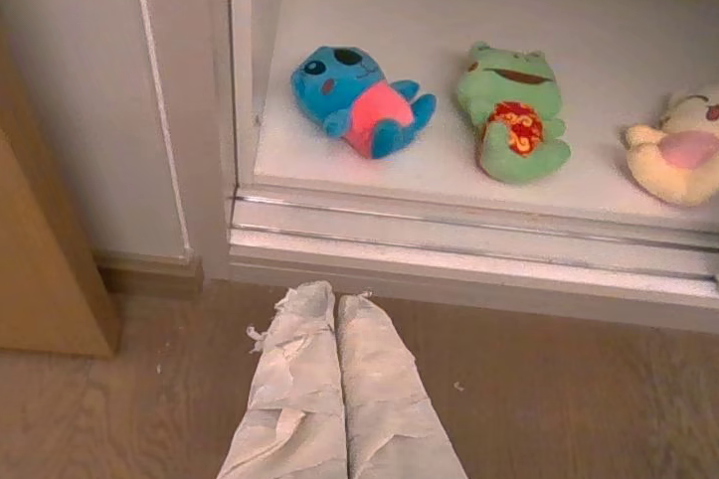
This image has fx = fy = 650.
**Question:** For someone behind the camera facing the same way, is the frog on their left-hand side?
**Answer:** no

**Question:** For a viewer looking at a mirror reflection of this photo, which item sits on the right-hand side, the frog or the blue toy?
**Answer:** the blue toy

